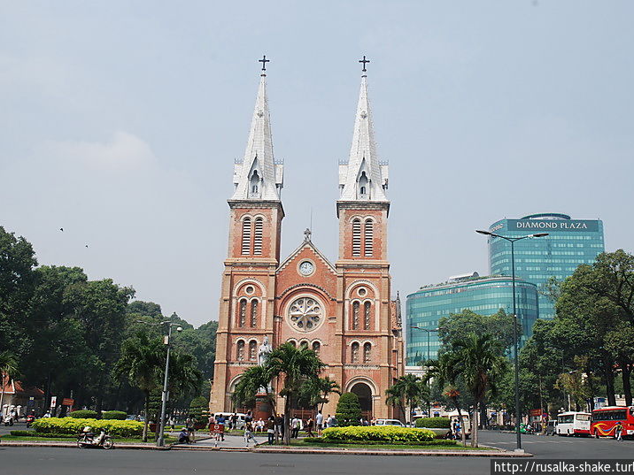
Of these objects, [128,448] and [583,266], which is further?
[583,266]

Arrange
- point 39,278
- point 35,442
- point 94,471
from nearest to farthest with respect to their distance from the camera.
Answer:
1. point 94,471
2. point 35,442
3. point 39,278

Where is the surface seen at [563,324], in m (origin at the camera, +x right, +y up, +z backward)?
(22.22, -7.82, -62.06)

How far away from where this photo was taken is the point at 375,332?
64.4 meters

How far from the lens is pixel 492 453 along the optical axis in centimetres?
2923

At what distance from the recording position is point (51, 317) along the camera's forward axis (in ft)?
211

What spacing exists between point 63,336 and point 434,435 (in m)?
39.4

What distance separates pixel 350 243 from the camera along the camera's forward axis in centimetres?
6684

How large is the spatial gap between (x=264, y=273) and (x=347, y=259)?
8.10 metres

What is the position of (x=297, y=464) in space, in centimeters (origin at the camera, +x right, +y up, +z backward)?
(-62, -737, -2240)

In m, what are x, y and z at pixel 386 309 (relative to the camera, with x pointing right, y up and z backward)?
(6.51, -6.71, -64.68)

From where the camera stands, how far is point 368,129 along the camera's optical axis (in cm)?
7069

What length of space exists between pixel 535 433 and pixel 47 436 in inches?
1770

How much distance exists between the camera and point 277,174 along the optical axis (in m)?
70.4

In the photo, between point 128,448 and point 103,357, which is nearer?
point 128,448

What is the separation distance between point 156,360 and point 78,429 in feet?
16.2

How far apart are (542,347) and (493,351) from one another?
108 feet

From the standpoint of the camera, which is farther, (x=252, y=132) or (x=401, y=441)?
(x=252, y=132)

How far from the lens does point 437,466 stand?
22098 millimetres

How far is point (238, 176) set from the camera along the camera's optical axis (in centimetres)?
6978

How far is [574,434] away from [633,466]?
39.0m

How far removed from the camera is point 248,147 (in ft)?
231

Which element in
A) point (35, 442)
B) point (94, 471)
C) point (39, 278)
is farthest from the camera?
point (39, 278)
